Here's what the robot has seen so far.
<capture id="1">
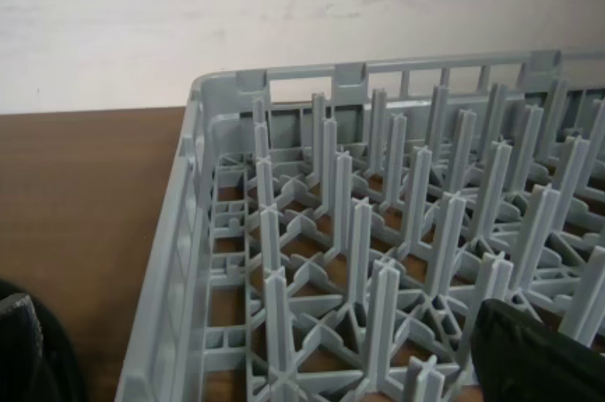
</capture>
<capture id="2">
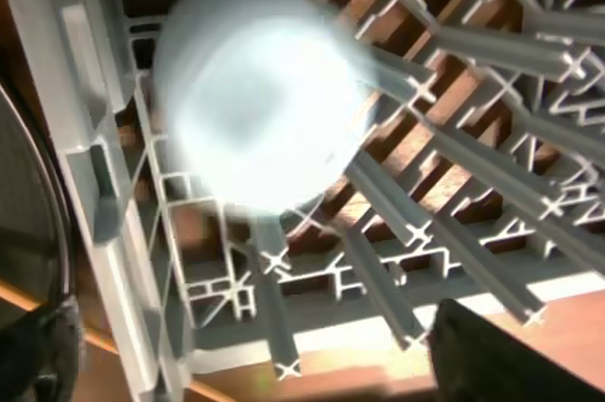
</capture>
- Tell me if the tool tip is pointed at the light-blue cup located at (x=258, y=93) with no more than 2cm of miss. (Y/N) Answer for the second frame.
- N
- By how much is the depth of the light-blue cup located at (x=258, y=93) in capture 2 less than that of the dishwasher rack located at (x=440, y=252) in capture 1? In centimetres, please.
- 15.9cm
